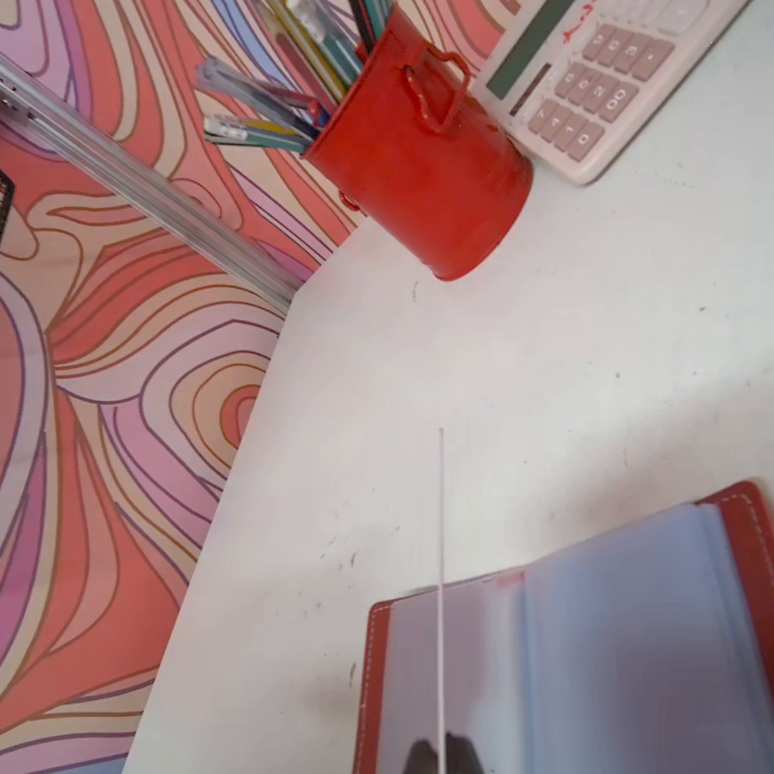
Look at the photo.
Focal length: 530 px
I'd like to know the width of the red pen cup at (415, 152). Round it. 11 cm.
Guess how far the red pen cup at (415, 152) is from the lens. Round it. 30 cm.
